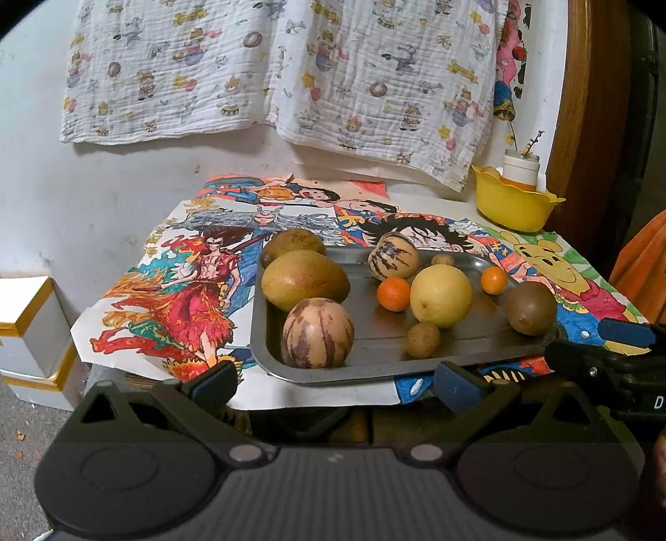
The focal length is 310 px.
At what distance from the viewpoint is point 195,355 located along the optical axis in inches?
8.39

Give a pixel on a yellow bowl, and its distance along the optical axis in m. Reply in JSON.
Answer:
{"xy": [516, 206], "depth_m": 0.511}

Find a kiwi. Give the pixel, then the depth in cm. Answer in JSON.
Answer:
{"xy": [532, 309], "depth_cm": 24.5}

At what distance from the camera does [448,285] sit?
242 millimetres

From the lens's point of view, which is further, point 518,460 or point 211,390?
point 211,390

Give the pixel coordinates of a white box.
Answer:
(29,329)

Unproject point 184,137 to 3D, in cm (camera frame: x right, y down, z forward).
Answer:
(-31.3, -30.9, 52.4)

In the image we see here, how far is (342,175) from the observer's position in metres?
0.617

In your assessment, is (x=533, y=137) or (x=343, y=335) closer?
(x=343, y=335)

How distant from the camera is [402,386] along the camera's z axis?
20.4cm

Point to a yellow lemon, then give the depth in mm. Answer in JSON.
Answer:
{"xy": [441, 296], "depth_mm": 239}

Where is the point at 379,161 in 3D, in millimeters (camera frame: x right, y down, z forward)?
(89, -261, 594)

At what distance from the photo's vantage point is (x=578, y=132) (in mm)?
462

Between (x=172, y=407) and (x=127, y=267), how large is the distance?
766 millimetres

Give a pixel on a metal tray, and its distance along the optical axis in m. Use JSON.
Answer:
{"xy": [375, 366], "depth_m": 0.201}

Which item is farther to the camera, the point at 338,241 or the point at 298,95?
the point at 298,95

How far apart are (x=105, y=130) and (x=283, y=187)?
43.4cm

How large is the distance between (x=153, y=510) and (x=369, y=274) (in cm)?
31.5

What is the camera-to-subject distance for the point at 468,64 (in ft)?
1.532

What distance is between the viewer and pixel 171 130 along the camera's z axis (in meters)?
0.496

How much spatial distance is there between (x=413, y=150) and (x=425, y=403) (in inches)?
21.07

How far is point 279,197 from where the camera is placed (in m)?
0.528
